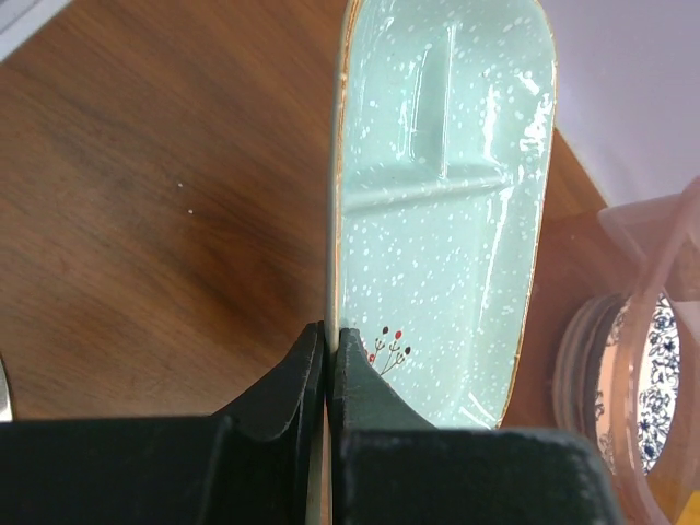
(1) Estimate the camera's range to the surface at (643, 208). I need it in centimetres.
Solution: 36 cm
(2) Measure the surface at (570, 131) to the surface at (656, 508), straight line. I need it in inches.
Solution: 16 in
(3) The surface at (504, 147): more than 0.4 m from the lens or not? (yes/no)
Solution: no
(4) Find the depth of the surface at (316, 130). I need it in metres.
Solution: 0.31 m
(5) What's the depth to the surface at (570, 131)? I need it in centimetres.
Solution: 50 cm
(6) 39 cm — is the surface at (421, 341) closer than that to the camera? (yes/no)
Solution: yes
